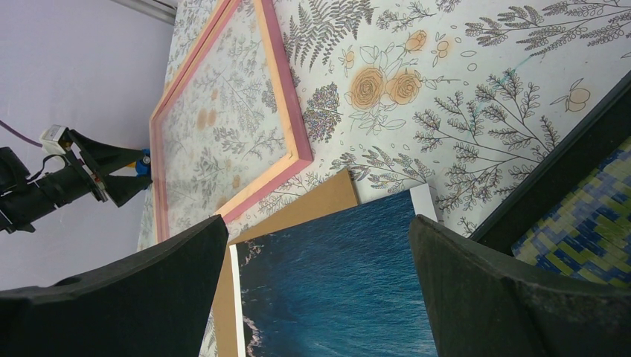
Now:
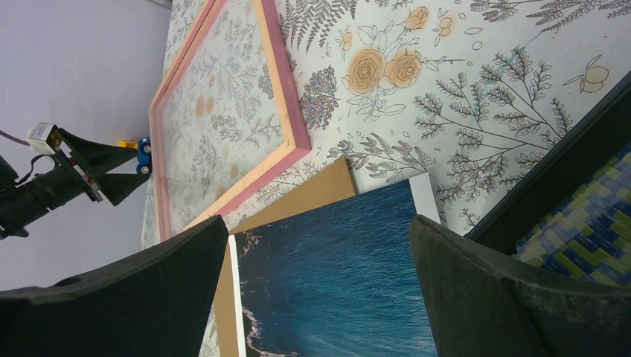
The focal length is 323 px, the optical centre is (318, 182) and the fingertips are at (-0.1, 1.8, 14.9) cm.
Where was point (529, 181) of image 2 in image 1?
[522, 190]
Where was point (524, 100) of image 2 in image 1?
[515, 117]
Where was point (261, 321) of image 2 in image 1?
[262, 330]
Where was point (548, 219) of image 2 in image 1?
[540, 223]
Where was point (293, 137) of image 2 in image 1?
[296, 149]
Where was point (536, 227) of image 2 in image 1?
[529, 231]
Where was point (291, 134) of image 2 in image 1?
[294, 145]
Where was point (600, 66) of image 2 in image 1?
[582, 88]
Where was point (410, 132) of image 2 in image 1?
[410, 146]
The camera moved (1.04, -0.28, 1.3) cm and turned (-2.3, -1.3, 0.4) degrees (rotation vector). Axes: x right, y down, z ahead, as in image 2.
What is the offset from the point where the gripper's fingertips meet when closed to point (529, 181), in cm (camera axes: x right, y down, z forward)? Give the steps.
Match in image 1: (522, 190)
Lens distortion: small
Without the rotation = (522, 190) rotated by (2.3, 1.3, -0.4) degrees = (532, 176)
Shift in y = 176 − 181 = -5 px, too small to triangulate
Depth ≈ 14.1 cm
Right of the camera = (x − centre x) × depth ÷ focal length = (529 − 318) × 14.1 ÷ 323 = 9.2 cm
Down from the camera = (y − centre y) × depth ÷ focal length = (181 − 182) × 14.1 ÷ 323 = 0.0 cm
Offset = (right, down, depth) − fingertips = (9.2, 0.0, 14.1) − (-0.1, 1.8, 14.9) = (9.3, -1.8, -0.8) cm
If I closed now, would that point be between the fingertips? no
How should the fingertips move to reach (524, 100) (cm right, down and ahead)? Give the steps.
Match in image 1: (515, 117)
Lens distortion: small
Without the rotation = (515, 117) rotated by (2.3, 1.3, -0.4) degrees = (527, 101)
Shift in x = 527 − 524 = 3 px, too small to triangulate
Depth ≈ 18.9 cm
Right of the camera = (x − centre x) × depth ÷ focal length = (524 − 318) × 18.9 ÷ 323 = 12.1 cm
Down from the camera = (y − centre y) × depth ÷ focal length = (100 − 182) × 18.9 ÷ 323 = -4.8 cm
Offset = (right, down, depth) − fingertips = (12.1, -4.8, 18.9) − (-0.1, 1.8, 14.9) = (12.2, -6.6, 4.0) cm
If I closed now, would that point be between the fingertips? no
